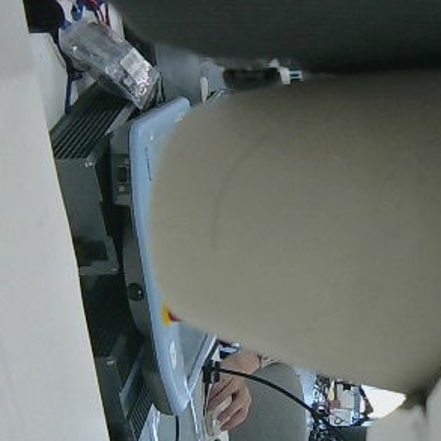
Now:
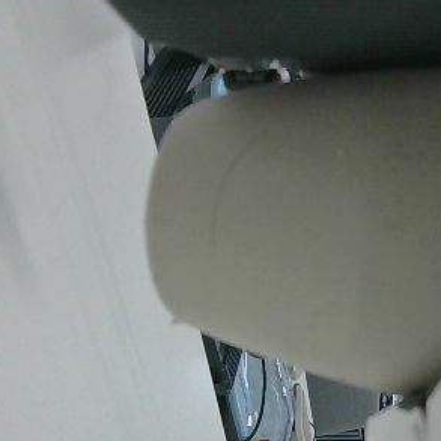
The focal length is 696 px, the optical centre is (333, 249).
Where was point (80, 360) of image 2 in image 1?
out of view
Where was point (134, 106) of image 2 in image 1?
[36, 147]
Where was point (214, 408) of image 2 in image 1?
out of view
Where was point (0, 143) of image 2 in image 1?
out of view
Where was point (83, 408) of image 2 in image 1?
out of view
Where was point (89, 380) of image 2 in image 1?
out of view
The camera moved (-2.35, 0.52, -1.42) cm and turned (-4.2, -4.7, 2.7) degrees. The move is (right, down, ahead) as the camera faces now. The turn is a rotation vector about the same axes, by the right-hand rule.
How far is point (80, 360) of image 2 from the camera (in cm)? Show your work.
Same point in image 1: out of view, so can't triangulate
Depth ≈ 38.6 cm
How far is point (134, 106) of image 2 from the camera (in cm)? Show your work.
Same point in image 1: (36, 147)
Lens distortion: small
Without the rotation = (36, 147) rotated by (4.2, 4.7, -2.7) degrees = (93, 111)
Disparity in x = 93 - 134 = -41 px
Pixels from centre = 93 - 333 = -240 px
Depth = (focal length * move right - pixels from centre * move ahead) / disparity = (696 * (-2.35) - (-240) * (-1.42)) / (-41) = (-1635.6 - 340.8) / (-41) = -1976.4 / (-41) = 48.2 cm
